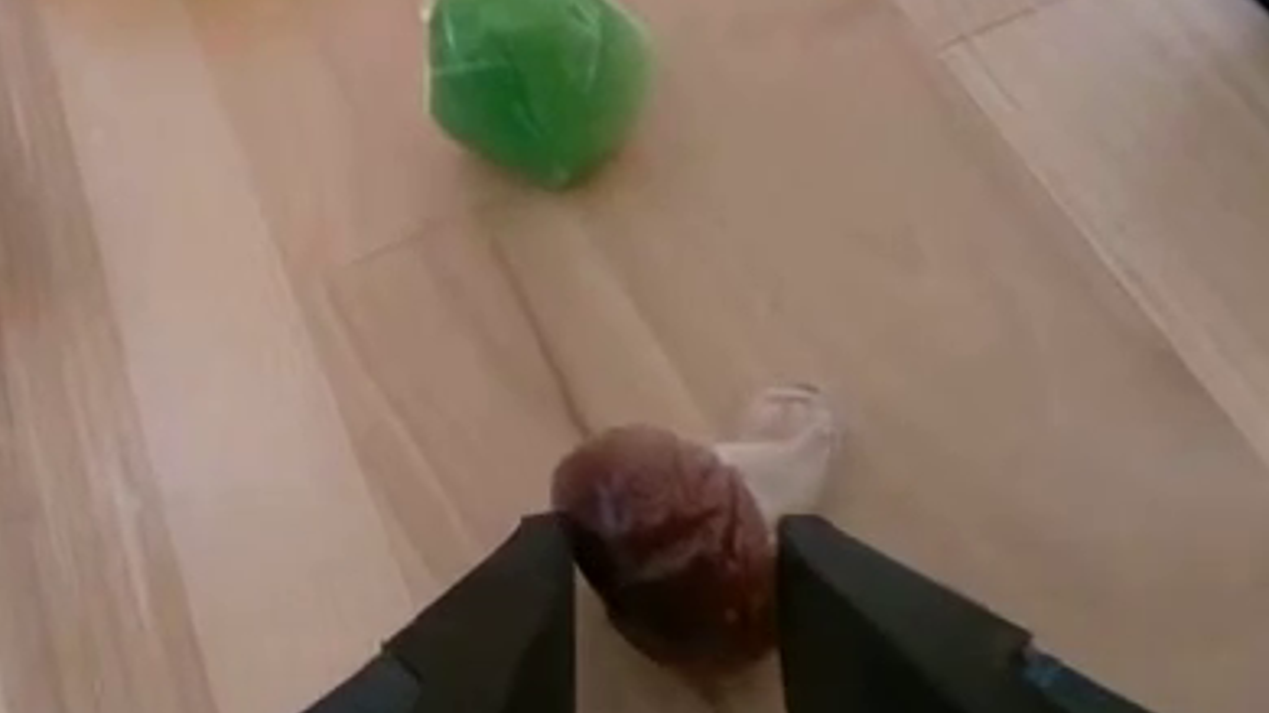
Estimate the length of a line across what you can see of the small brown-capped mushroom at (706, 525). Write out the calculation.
Actual size ≈ 2.4 cm
Endpoints: (686, 437), (739, 665)
Size in pixels = sqrt((739 - 686)^2 + (665 - 437)^2) = 234 px
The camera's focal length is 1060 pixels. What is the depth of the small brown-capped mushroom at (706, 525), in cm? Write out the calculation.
Distance from the camera = focal length * actual size / size in pixels = 1060 * 2.4 / 234 = 10.9 cm
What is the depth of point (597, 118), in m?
0.137
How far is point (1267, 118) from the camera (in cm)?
13.9
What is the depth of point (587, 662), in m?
0.115
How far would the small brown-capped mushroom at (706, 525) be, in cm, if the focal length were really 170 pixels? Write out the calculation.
Distance from the camera = focal length * actual size / size in pixels = 170 * 2.4 / 234 = 1.7 cm
